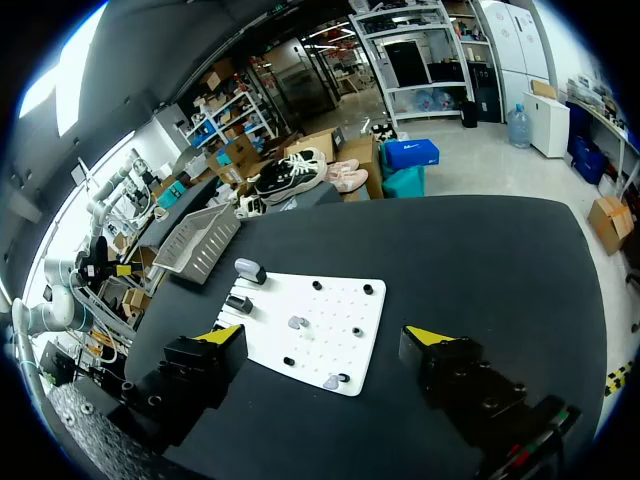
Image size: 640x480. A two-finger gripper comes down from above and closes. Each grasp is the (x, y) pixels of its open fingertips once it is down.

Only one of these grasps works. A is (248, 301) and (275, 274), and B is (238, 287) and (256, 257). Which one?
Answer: B

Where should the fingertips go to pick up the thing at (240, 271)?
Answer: [[246, 284], [261, 264]]

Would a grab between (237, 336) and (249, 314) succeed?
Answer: No

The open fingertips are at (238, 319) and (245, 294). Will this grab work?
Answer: Yes

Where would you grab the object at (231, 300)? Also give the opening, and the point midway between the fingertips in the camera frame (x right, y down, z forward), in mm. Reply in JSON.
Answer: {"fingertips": [[237, 322], [247, 291]], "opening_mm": 64, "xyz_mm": [-152, 103, 360]}

